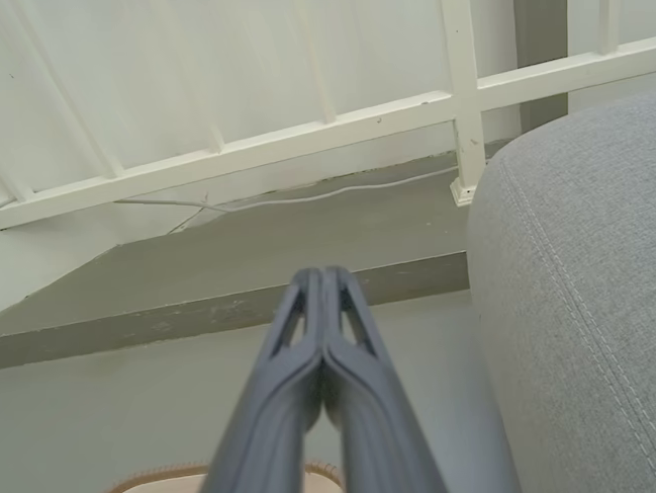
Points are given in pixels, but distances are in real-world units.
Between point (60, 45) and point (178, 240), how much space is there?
0.427 metres

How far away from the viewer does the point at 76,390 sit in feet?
2.661

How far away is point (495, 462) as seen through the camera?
538 mm

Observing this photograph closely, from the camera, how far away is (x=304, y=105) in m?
0.990

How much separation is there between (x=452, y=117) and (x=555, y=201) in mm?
437

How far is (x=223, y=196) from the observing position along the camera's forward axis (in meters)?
1.059

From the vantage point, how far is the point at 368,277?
758 mm

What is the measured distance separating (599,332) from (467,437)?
0.357m

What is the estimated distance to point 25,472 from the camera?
0.696 m

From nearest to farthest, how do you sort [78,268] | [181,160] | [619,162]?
[619,162], [181,160], [78,268]

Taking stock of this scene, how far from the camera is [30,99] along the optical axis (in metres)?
0.868

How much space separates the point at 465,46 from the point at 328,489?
587mm

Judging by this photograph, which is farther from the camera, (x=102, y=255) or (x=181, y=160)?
(x=102, y=255)

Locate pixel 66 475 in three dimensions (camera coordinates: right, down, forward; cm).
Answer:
(-36.9, 32.4, 67.4)

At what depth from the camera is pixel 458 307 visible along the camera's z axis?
0.736 meters

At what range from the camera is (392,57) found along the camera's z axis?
36.94 inches

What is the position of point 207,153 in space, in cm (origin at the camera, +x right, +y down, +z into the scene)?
(-19.8, -15.3, 80.5)

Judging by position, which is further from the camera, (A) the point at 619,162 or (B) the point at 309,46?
(B) the point at 309,46

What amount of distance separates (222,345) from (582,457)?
2.098 ft

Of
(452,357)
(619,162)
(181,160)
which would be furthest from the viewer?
(181,160)

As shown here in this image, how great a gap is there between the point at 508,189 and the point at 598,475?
0.227 metres

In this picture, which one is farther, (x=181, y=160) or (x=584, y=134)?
(x=181, y=160)

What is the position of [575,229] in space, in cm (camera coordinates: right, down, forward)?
(15.5, -1.1, 31.5)
